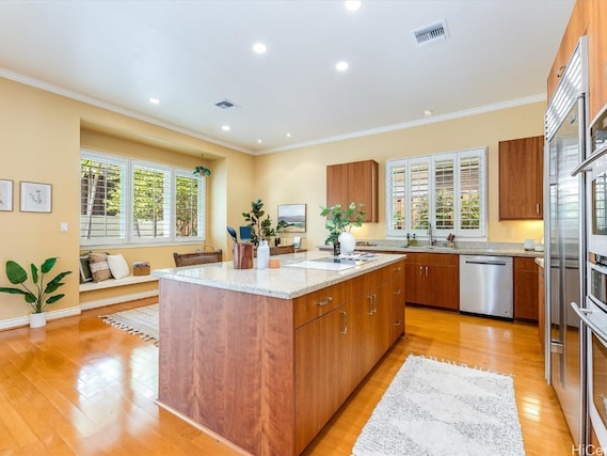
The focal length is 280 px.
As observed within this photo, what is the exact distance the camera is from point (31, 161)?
3734 mm

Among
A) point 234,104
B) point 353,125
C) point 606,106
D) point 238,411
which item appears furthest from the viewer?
point 353,125

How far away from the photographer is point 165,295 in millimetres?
1930

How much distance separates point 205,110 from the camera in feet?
14.7

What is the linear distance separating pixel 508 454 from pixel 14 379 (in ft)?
11.4

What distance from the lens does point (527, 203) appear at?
3.66m

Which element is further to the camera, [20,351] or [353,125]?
[353,125]

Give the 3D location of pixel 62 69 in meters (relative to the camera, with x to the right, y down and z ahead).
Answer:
(-2.77, -1.82, 3.44)

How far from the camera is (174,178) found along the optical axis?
19.3 feet

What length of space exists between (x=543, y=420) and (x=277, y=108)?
4446 mm

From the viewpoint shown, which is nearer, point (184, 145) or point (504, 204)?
point (504, 204)

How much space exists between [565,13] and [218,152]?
215 inches

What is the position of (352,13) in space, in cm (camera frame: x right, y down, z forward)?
(42, -181, 238)

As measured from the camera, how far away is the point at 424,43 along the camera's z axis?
273cm

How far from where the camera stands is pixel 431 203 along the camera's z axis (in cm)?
454

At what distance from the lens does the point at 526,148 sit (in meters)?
3.67

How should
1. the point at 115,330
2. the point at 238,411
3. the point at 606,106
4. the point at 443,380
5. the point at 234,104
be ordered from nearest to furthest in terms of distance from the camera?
1. the point at 606,106
2. the point at 238,411
3. the point at 443,380
4. the point at 115,330
5. the point at 234,104

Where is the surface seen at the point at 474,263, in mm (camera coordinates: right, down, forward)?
(2314, 476, 3737)

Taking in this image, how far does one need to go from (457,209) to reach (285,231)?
3.48 meters

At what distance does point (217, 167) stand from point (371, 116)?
356 cm

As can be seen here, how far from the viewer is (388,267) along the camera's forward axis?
2627mm

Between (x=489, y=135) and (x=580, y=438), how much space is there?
13.1 ft

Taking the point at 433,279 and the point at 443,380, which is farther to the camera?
the point at 433,279
